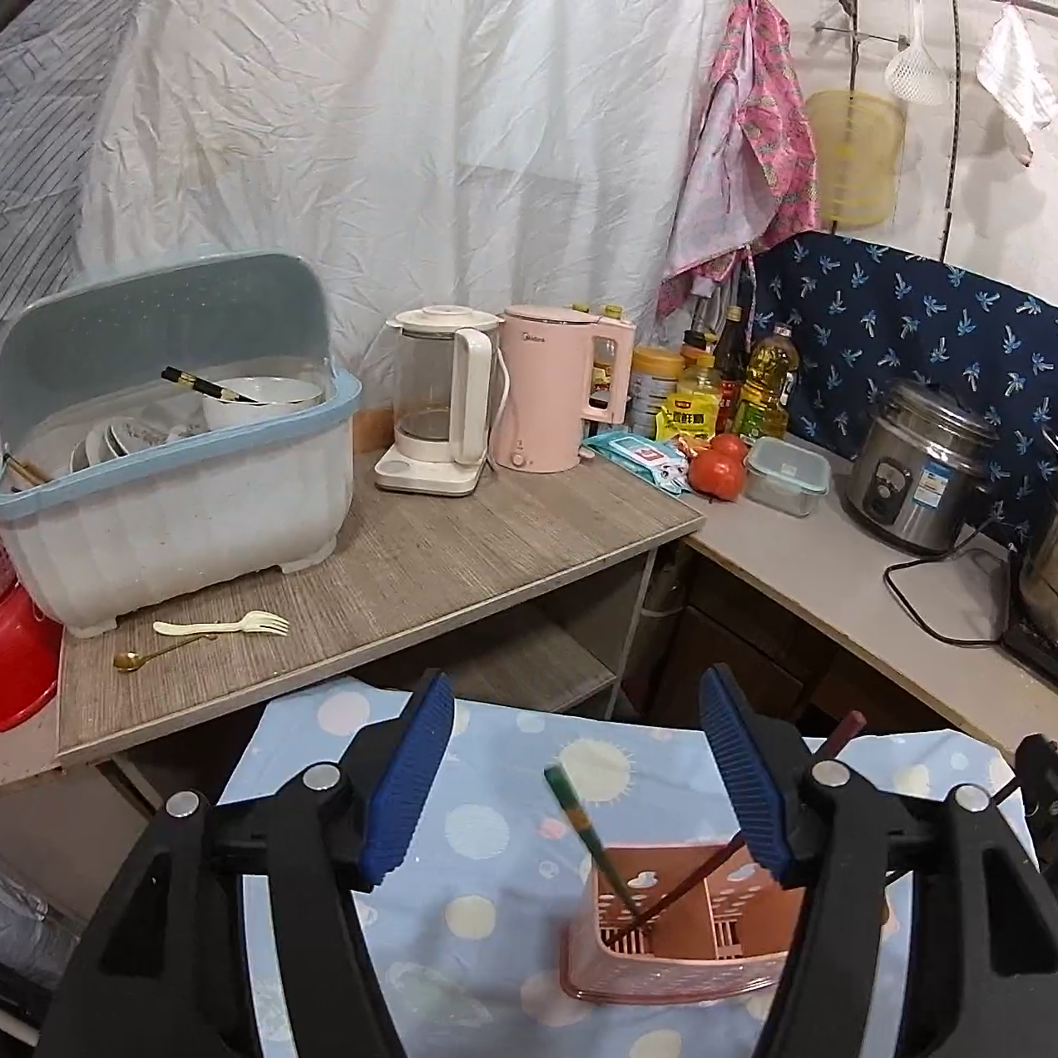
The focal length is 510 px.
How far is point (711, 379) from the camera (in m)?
0.87
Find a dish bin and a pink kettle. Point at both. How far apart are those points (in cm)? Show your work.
Dish bin: at (284, 505), depth ≈ 41.3 cm
Pink kettle: at (548, 347), depth ≈ 65.1 cm
Gap across the image ≈ 32.2 cm
Depth gap = 65.1 − 41.3 = 23.8 cm
Straight-line distance = √(gap across the image² + depth gap²) = √(32.2² + 23.8²) = 40.0 cm
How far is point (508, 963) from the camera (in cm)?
25.1
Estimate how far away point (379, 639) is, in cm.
42.5
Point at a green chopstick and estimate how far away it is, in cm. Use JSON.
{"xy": [557, 778], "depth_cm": 16.8}
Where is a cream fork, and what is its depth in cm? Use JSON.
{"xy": [257, 621], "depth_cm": 39.6}
